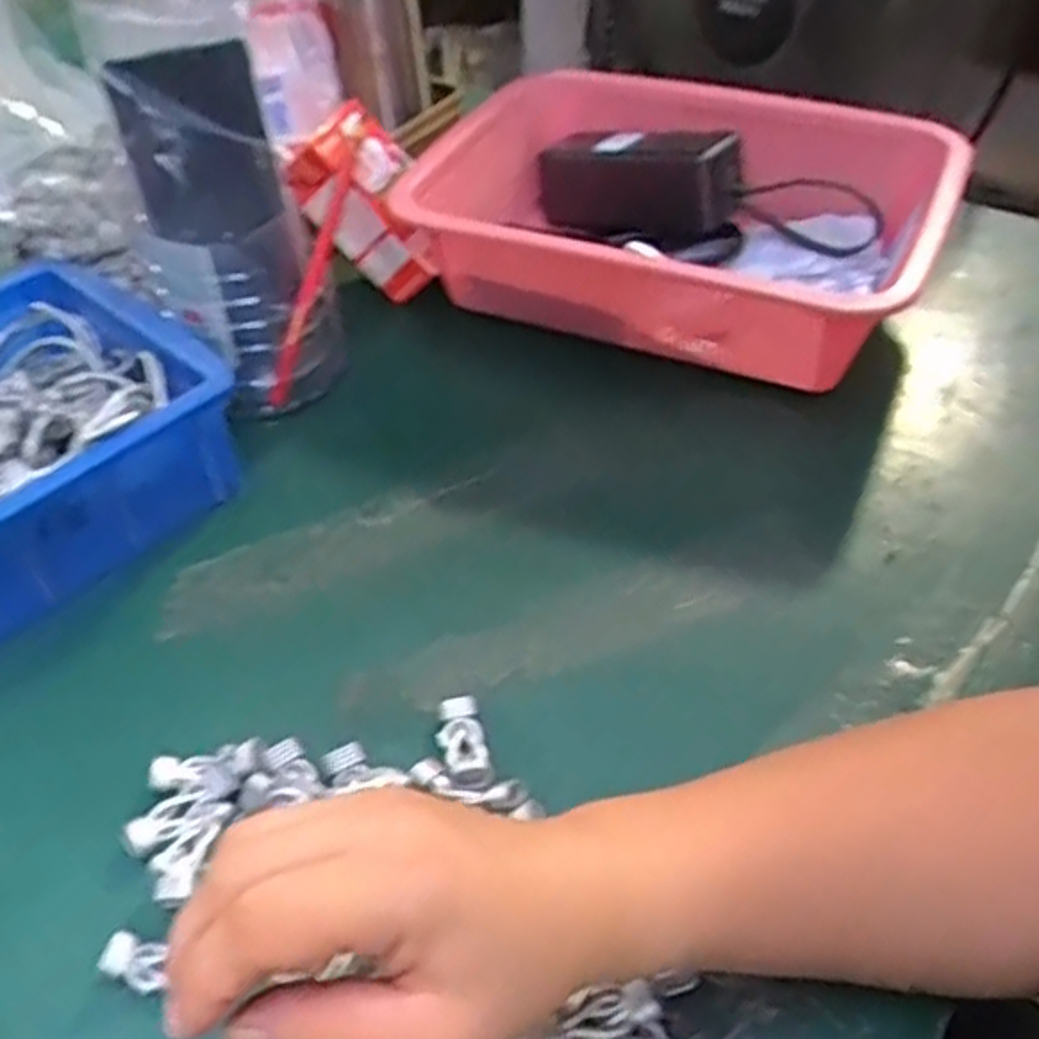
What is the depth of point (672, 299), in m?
0.591
